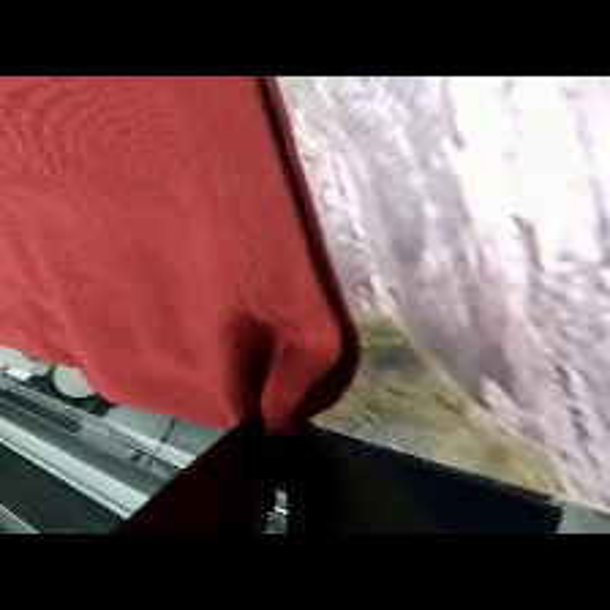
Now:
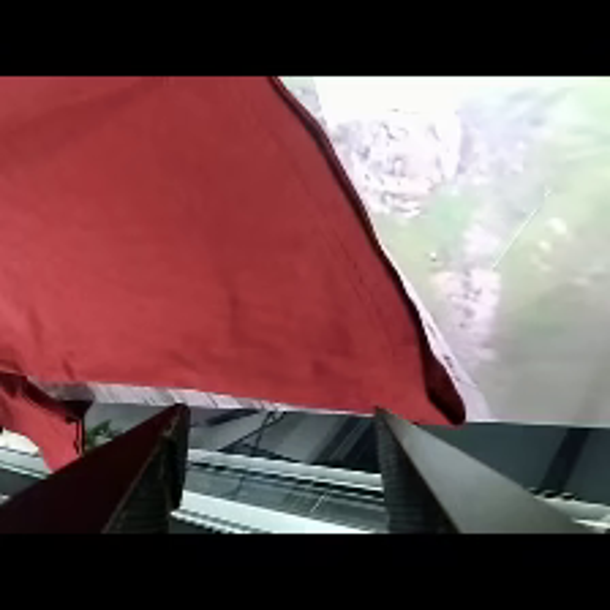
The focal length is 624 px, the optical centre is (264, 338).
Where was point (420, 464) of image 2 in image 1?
on the gripper
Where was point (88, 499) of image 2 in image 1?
on the gripper
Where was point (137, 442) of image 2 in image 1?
on the gripper
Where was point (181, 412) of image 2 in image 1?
on the gripper
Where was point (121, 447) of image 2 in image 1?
on the gripper
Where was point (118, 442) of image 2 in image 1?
on the gripper
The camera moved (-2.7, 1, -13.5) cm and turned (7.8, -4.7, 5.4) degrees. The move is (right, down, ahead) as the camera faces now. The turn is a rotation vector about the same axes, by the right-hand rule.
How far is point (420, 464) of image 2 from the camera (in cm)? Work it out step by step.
In image 1: it moves with the camera, so can't triangulate
Depth by eye ≈ 12.7 cm
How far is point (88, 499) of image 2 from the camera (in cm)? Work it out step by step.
In image 1: it moves with the camera, so can't triangulate
Depth by eye ≈ 10.9 cm
